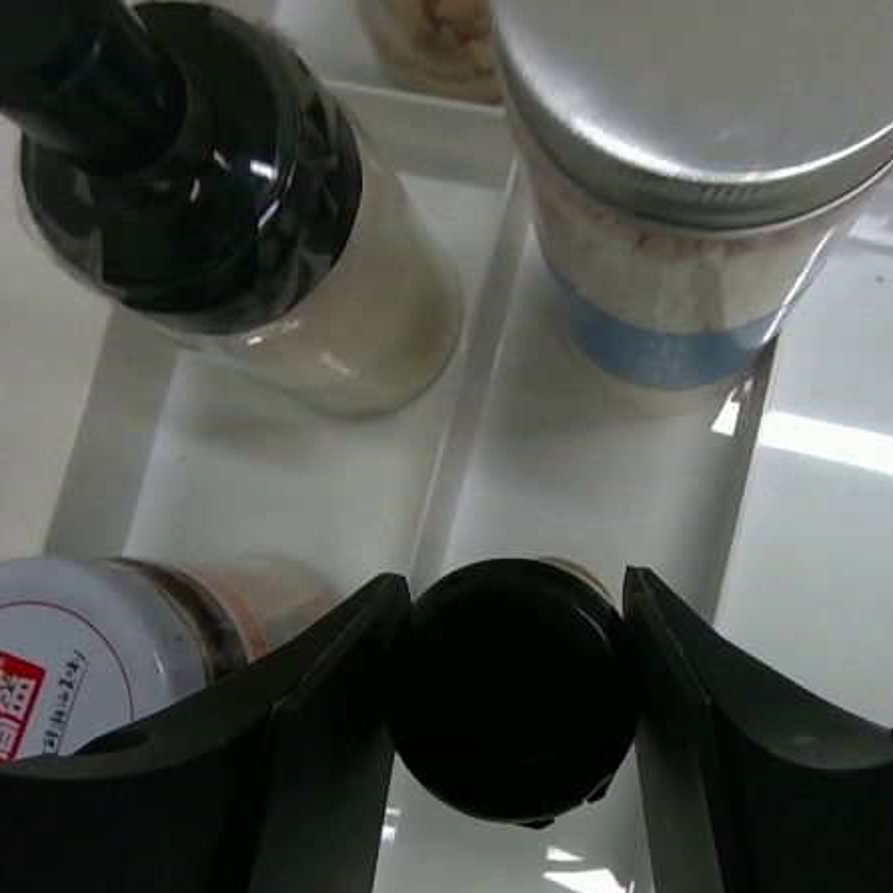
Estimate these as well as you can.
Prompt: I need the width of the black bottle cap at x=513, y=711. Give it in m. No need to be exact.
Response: 0.04 m

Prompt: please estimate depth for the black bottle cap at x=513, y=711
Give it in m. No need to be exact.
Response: 0.12 m

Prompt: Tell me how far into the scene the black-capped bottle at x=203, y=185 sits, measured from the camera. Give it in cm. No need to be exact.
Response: 13 cm

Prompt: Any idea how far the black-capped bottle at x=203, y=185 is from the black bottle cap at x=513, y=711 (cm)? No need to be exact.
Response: 10 cm

